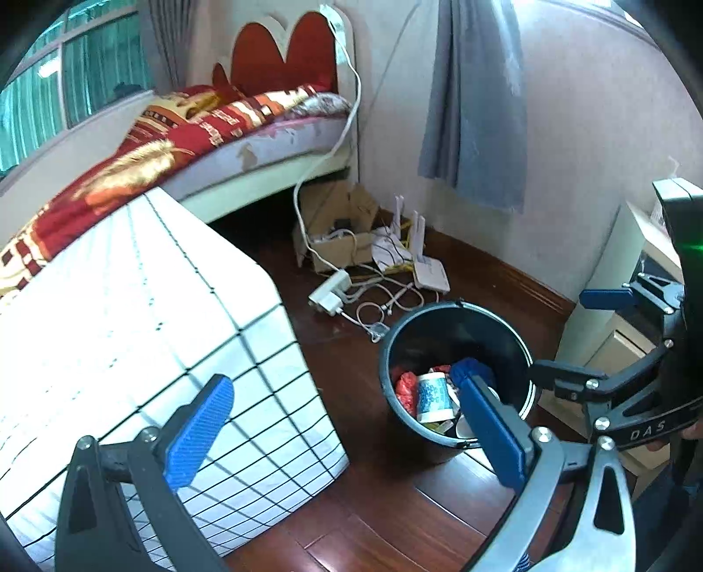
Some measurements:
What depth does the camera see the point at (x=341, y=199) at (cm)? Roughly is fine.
99 cm
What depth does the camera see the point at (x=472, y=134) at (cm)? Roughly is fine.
48 cm
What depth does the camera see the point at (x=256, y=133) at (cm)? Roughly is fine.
63 cm
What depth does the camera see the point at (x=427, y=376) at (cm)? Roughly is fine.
43 cm
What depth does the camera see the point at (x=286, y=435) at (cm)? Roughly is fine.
25 cm
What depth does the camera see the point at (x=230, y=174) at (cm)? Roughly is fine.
64 cm
